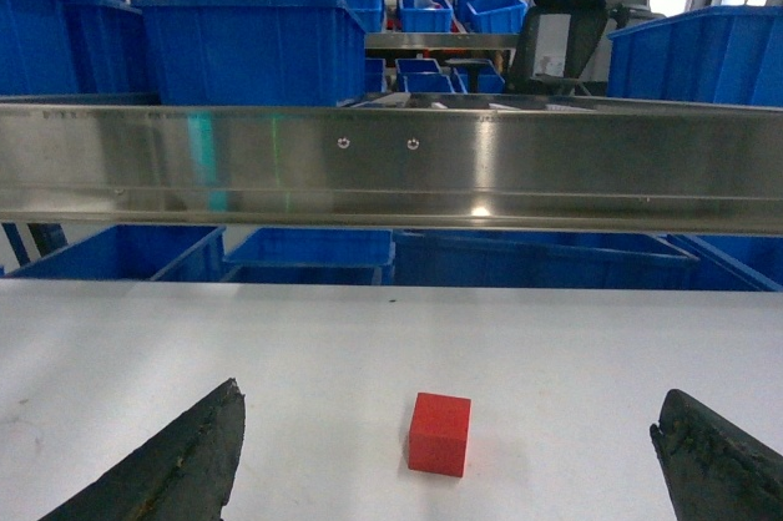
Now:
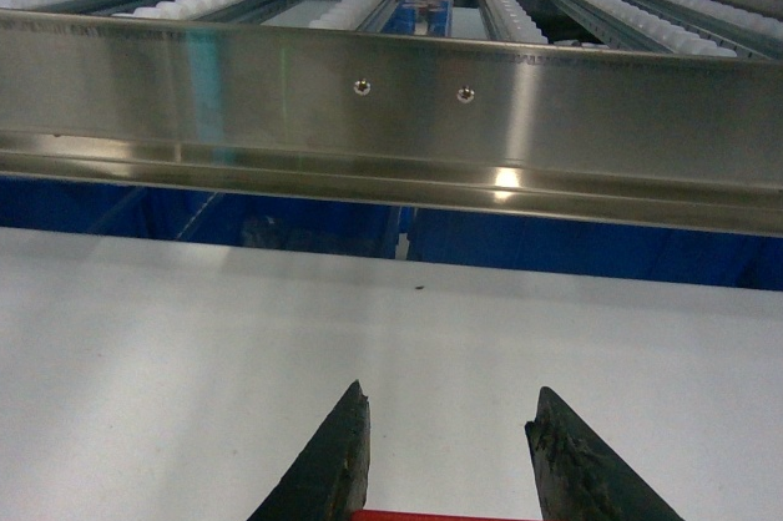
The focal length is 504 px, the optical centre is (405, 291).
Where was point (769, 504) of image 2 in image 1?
hidden
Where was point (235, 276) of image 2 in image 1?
[246, 300]
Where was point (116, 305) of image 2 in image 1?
[152, 323]
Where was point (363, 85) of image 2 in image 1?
[344, 141]
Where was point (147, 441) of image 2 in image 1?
[183, 403]
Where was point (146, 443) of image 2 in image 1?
[182, 404]
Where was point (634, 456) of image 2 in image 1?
[562, 393]
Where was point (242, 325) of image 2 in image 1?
[254, 330]
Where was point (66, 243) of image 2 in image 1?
[108, 287]
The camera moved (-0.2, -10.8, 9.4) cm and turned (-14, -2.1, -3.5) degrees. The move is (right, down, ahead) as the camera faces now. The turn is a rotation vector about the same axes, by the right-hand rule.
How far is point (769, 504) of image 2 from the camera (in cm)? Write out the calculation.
In image 1: hidden, so can't triangulate
Depth by eye ≈ 28.3 cm
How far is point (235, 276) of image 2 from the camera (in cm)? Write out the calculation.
In image 1: (246, 300)
Lens distortion: small
Corrected for the turn = (246, 300) rotated by (14, 2.1, 3.5) degrees = (266, 166)
Disparity in y = 166 − 276 = -110 px
Pixels from centre = 166 − 291 = -125 px
Depth = (focal length × move down − pixels from centre × move ahead) / disparity = (504 × (-10.8) − (-125) × 9.4) / (-110) = (-5443.2 − (-1175)) / (-110) = -4268.2 / (-110) = 38.8 cm
